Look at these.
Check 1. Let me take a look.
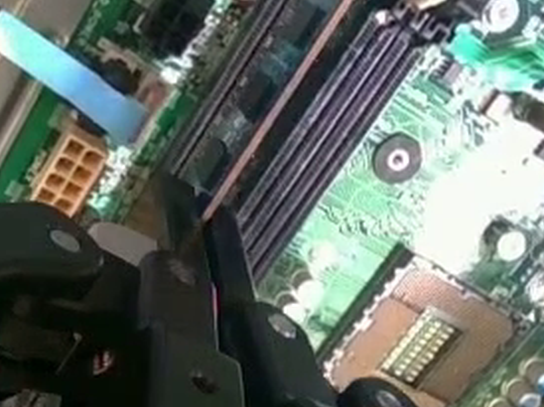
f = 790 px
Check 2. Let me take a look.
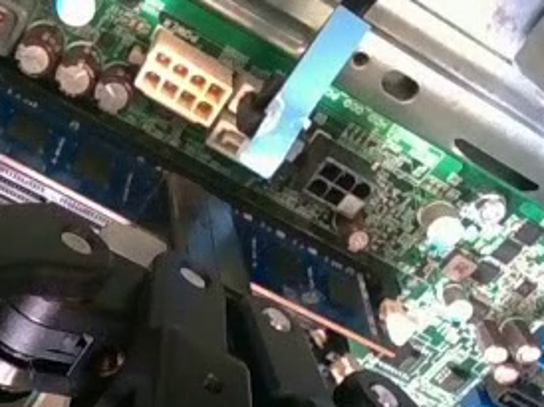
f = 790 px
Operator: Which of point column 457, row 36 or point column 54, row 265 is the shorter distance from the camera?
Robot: Point column 54, row 265
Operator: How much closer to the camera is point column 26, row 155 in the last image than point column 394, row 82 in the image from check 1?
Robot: 33 millimeters
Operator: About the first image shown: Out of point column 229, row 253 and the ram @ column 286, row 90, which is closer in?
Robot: Point column 229, row 253
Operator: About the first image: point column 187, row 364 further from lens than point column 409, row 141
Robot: No
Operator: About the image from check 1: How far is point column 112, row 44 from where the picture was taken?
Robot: About 169 millimeters
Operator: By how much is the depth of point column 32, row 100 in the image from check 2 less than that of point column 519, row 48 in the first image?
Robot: 31 millimeters
